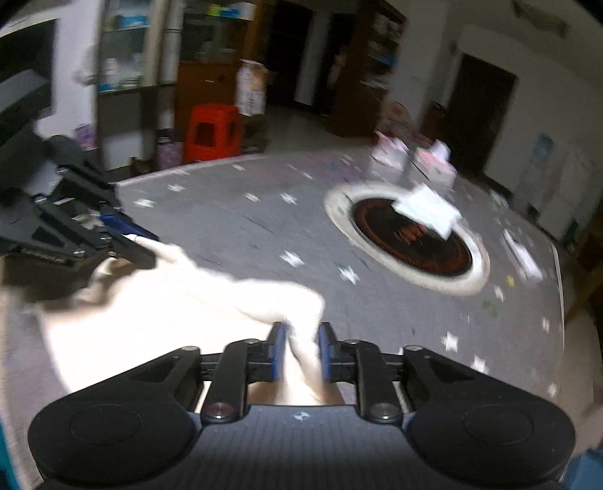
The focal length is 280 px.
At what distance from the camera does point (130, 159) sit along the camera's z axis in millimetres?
1685

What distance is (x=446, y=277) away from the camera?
37.3 cm

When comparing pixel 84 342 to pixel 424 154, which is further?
pixel 424 154

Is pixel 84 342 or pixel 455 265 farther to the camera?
pixel 455 265

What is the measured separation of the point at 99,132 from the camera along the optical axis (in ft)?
4.005

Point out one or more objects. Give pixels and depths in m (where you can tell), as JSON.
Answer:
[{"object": "red plastic stool", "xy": [213, 132], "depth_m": 1.806}, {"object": "pale ring", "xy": [411, 241]}]

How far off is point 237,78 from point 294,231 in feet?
7.245

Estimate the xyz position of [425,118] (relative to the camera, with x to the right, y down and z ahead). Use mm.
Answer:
(1937, -2224, 3661)

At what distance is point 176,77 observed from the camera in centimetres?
158.1

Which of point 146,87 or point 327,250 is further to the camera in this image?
point 146,87

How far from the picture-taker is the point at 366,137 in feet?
12.661

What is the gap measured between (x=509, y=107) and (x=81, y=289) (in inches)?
205.03

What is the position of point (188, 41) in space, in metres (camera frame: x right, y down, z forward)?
(-0.884, -1.712, 1.550)

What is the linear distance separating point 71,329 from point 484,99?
5.219 metres

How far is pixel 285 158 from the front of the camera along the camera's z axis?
1.976 feet

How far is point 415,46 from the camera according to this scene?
9.764 feet

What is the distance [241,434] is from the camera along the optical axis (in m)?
0.049

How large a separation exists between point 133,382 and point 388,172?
72.3cm
